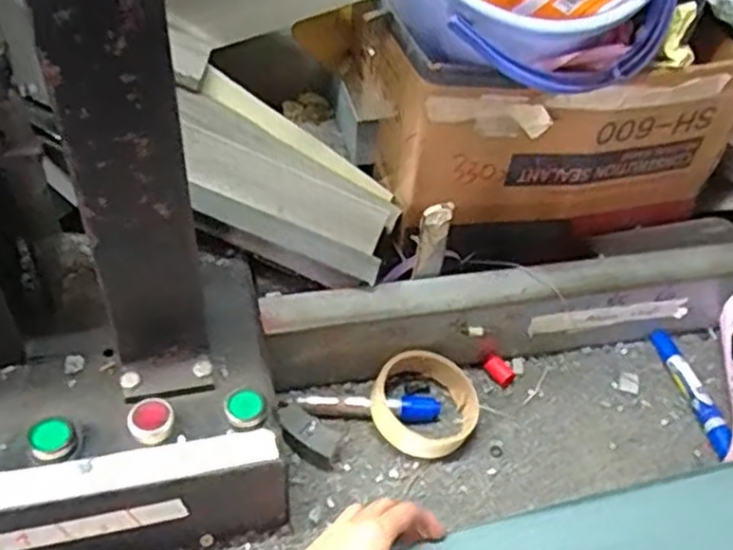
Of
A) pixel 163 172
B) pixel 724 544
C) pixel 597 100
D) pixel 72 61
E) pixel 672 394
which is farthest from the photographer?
pixel 672 394

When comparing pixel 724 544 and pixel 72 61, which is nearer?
pixel 72 61

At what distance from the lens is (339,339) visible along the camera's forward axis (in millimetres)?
597

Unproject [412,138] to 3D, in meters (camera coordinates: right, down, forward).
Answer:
(0.038, -0.111, 0.605)

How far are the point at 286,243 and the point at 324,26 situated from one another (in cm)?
24.5

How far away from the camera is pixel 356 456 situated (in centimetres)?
58.3

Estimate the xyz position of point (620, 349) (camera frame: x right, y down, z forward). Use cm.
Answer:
(23.4, 6.9, 67.6)

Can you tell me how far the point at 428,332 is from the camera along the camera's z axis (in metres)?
0.607

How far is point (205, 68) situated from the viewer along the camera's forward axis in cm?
65.1

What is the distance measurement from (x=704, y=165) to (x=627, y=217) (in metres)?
0.084

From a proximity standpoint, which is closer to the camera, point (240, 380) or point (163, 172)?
point (163, 172)

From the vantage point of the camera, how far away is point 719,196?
78.5 cm

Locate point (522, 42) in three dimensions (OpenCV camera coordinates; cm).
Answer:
(11.1, -16.5, 52.5)

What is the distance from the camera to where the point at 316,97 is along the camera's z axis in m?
0.791

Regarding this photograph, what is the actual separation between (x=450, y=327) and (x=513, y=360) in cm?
8.4

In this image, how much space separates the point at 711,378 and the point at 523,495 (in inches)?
8.58

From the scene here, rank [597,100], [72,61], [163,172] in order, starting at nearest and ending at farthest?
1. [72,61]
2. [163,172]
3. [597,100]

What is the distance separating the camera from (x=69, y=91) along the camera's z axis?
1.196ft

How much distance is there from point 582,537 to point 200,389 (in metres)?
0.290

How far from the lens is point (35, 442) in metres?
0.470

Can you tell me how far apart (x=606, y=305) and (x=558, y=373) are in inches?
2.86

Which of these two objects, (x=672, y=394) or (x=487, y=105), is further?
(x=672, y=394)

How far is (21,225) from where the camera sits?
594 mm
